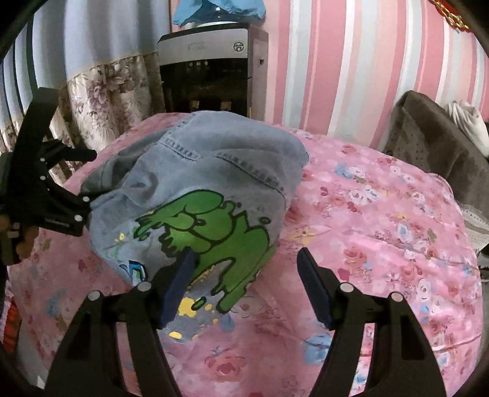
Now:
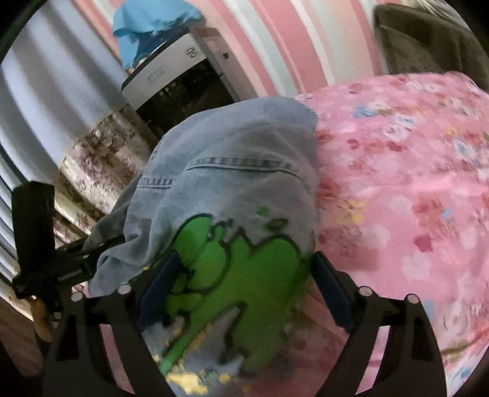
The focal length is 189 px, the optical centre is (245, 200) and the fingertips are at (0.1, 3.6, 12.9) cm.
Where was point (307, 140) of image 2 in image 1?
[296, 175]
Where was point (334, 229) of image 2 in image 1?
[287, 241]
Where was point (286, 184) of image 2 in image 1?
[277, 200]
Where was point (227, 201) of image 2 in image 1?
[236, 191]
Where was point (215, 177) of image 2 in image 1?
[232, 172]
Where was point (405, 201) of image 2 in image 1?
[341, 244]
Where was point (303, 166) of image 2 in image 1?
[288, 193]
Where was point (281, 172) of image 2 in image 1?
[276, 191]
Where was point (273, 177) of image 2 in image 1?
[271, 191]
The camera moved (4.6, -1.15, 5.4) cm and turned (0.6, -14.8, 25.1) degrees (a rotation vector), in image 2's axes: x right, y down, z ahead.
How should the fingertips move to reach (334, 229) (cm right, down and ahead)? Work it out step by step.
In image 1: (287, 241)
Lens distortion: too large to triangulate
Depth by eye ~ 14.5 cm
Right of the camera ~ 7.5 cm
Down from the camera ~ 2.4 cm
Offset = (right, down, depth) - fingertips = (7.5, 2.4, 14.5) - (0.1, 3.6, 12.9) = (7.4, -1.2, 1.6) cm
Between the fingers? no
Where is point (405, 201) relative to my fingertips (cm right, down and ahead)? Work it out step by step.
In image 1: (341, 244)
Lens distortion: too large to triangulate
Depth by eye ~ 12.0 cm
Right of the camera ~ 14.0 cm
Down from the camera ~ 0.0 cm
Offset = (right, down, depth) - fingertips = (14.0, 0.0, 12.0) - (0.1, 3.6, 12.9) = (13.9, -3.6, -0.9) cm
Between the fingers? no
